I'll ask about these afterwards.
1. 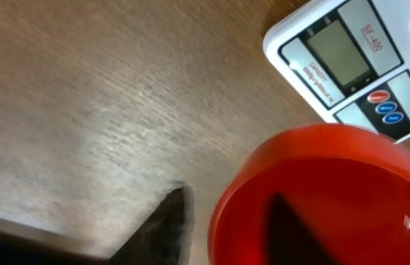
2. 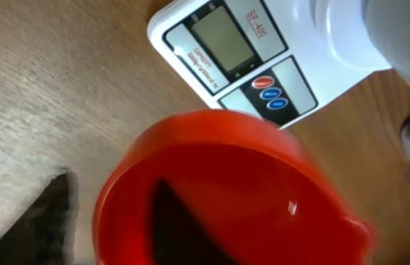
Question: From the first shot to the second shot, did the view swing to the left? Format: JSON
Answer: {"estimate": "no"}

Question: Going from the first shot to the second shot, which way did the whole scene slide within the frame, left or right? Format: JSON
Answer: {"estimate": "left"}

